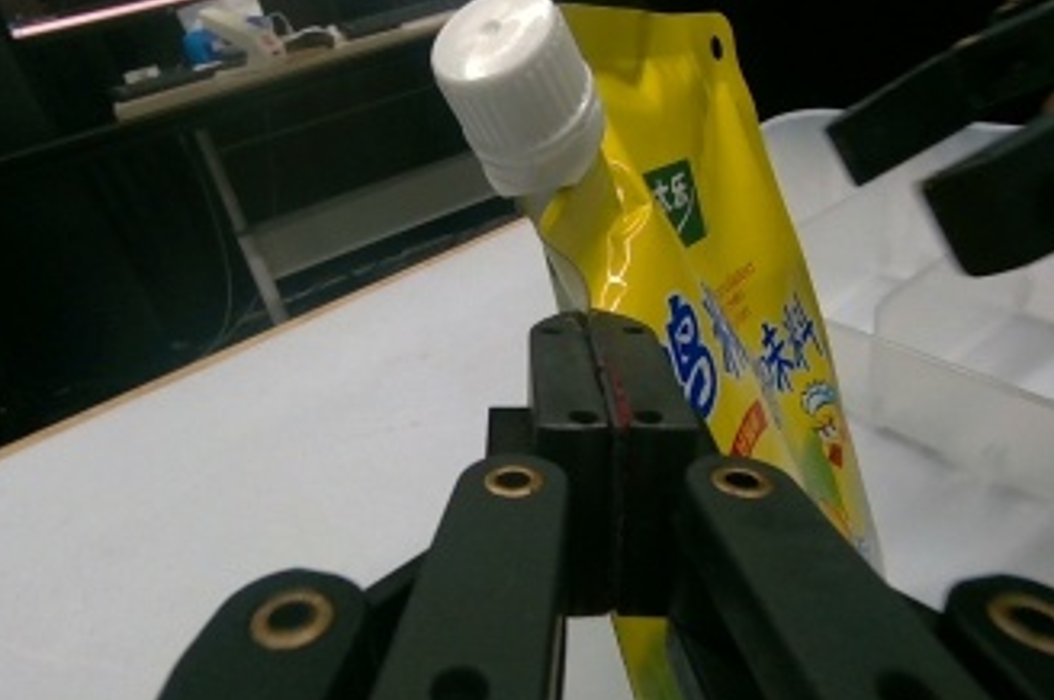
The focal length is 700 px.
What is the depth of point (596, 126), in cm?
12.2
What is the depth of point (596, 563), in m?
0.08
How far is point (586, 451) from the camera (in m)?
0.08
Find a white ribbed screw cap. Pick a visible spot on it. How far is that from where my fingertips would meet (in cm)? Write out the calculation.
Where the fingertips would meet: pixel (577, 377), depth ≈ 11.4 cm
White ribbed screw cap: pixel (509, 69), depth ≈ 10.6 cm
Ahead = object depth - fingertip depth = 10.6 - 11.4 = -0.8 cm
Right of the fingertips ≈ -1.1 cm
Down from the fingertips ≈ -4.7 cm
Total distance = sqrt(ahead^2 + right^2 + down^2) = sqrt((-0.8)^2 + (-1.1)^2 + (-4.7)^2) = 4.9 cm
